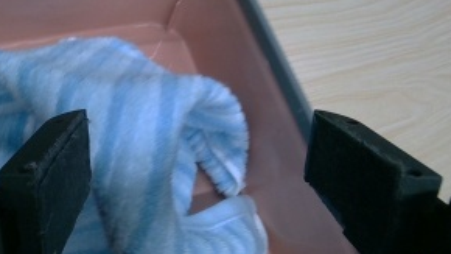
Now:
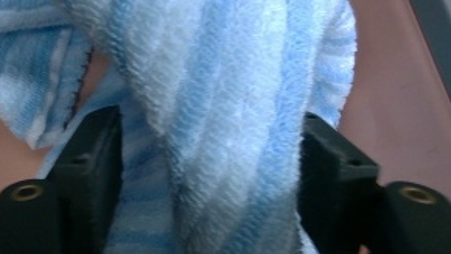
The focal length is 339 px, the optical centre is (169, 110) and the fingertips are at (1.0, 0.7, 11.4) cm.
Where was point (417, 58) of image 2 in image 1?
[281, 111]
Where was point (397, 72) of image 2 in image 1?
[274, 121]
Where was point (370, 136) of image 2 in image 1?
[275, 164]
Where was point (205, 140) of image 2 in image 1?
[112, 183]
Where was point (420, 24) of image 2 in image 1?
[279, 88]
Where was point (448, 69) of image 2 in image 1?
[298, 118]
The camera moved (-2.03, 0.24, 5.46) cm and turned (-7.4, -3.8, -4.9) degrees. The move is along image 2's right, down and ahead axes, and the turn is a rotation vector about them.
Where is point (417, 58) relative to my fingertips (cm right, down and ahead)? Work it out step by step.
Match in image 1: (281, 111)
Lens distortion: small
Without the rotation = (281, 111) rotated by (7.4, 3.8, 4.9) degrees = (309, 77)
Disparity in x = 309 - 417 = -108 px
Pixels from centre = 309 - 169 = 140 px
Depth = (focal length * move right - pixels from centre * move ahead) / disparity = (339 * (-2.03) - 140 * 5.46) / (-108) = (-688.17 - 764.4) / (-108) = -1452.57 / (-108) = 13.4 cm
Right of the camera = (x - centre x) * depth / focal length = (417 - 169) * 13.4 / 339 = 9.8 cm
Down from the camera = (y - centre y) * depth / focal length = (58 - 110) * 13.4 / 339 = -2.1 cm
Offset = (right, down, depth) - fingertips = (9.8, -2.1, 13.4) - (1.0, 0.7, 11.4) = (8.8, -2.8, 2.0) cm
Between the fingers? no
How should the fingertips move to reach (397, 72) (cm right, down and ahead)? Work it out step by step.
Match in image 1: (274, 121)
Lens distortion: small
Without the rotation = (274, 121) rotated by (7.4, 3.8, 4.9) degrees = (300, 87)
Disparity in x = 300 - 397 = -97 px
Pixels from centre = 300 - 169 = 131 px
Depth = (focal length * move right - pixels from centre * move ahead) / disparity = (339 * (-2.03) - 131 * 5.46) / (-97) = (-688.17 - 715.26) / (-97) = -1403.43 / (-97) = 14.5 cm
Right of the camera = (x - centre x) * depth / focal length = (397 - 169) * 14.5 / 339 = 9.8 cm
Down from the camera = (y - centre y) * depth / focal length = (72 - 110) * 14.5 / 339 = -1.6 cm
Offset = (right, down, depth) - fingertips = (9.8, -1.6, 14.5) - (1.0, 0.7, 11.4) = (8.8, -2.3, 3.1) cm
Between the fingers? no
